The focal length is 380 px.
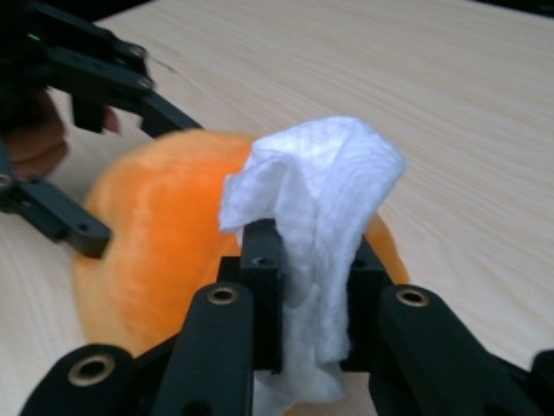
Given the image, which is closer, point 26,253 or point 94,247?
point 94,247

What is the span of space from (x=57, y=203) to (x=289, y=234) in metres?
0.106

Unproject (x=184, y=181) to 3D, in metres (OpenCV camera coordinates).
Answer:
(-0.028, -0.008, 0.112)

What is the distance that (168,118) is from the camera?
0.634 ft

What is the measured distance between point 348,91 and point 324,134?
0.885 ft

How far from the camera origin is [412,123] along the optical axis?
30.3 cm

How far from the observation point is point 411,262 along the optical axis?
0.219m

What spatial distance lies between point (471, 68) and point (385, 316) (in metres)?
0.362

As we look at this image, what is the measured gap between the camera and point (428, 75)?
350mm

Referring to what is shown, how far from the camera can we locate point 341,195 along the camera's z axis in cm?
8.4

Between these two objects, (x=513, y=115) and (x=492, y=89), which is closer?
(x=513, y=115)

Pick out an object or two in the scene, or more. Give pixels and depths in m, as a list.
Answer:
- white wipe (314, 198): 0.087 m

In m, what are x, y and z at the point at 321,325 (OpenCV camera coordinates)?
(0.009, 0.024, 0.079)

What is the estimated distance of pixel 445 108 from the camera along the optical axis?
0.315m

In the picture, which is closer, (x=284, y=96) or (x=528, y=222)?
(x=528, y=222)

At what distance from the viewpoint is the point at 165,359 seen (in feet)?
0.206

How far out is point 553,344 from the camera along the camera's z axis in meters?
0.186

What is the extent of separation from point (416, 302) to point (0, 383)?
210 mm
